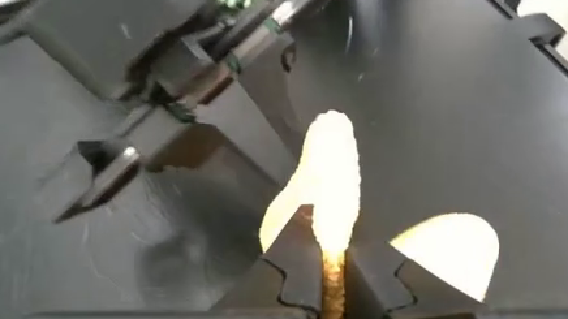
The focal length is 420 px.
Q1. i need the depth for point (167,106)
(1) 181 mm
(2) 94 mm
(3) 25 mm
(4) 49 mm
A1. (1) 181 mm

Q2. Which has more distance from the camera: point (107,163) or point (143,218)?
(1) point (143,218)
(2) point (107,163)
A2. (1) point (143,218)

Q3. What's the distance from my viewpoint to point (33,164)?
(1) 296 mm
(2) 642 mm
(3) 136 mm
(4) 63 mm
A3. (1) 296 mm

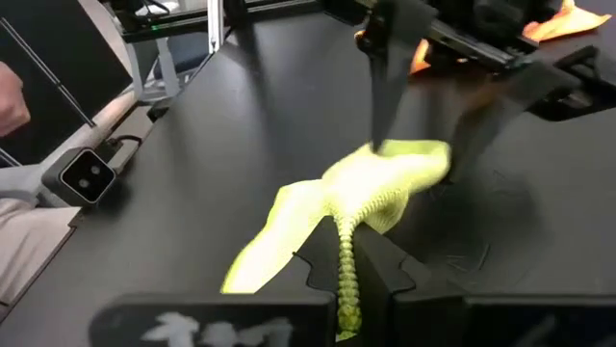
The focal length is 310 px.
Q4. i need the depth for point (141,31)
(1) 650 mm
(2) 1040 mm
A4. (1) 650 mm

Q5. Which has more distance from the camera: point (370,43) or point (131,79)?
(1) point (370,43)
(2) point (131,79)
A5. (2) point (131,79)

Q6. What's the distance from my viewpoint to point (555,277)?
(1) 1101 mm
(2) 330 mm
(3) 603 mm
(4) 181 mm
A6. (4) 181 mm

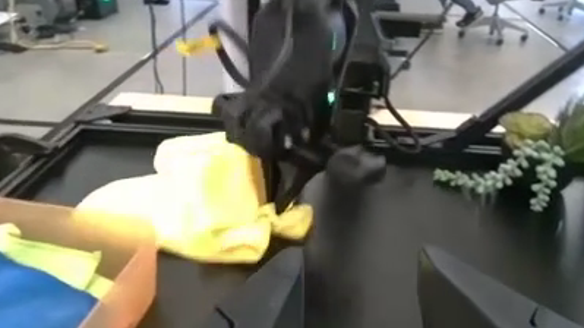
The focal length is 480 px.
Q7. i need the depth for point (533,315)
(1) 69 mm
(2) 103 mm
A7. (1) 69 mm

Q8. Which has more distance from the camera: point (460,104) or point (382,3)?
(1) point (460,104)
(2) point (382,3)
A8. (1) point (460,104)

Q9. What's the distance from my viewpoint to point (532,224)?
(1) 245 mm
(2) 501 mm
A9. (2) 501 mm

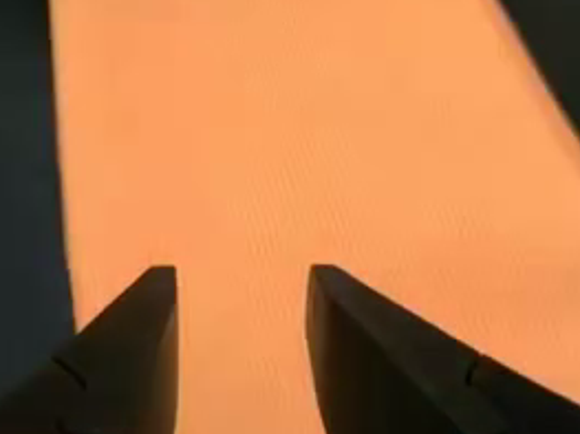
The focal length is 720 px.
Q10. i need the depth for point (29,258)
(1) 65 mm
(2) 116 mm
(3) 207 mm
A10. (3) 207 mm

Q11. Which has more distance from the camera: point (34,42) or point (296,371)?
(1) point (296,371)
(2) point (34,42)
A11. (2) point (34,42)

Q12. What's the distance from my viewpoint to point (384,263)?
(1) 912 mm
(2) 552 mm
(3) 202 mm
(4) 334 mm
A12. (3) 202 mm

